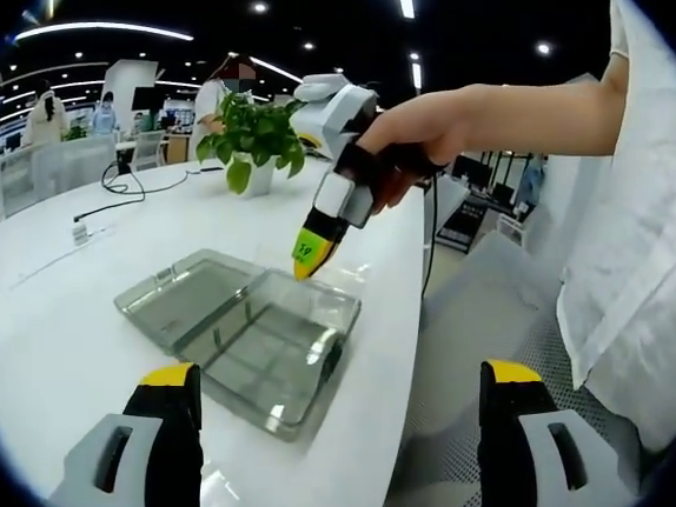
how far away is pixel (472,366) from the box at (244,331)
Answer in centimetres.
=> About 24.3 cm
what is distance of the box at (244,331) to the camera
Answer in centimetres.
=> About 24.8 cm
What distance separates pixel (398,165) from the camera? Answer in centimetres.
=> About 23.1 cm
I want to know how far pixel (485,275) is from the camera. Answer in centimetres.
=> About 27.7 cm
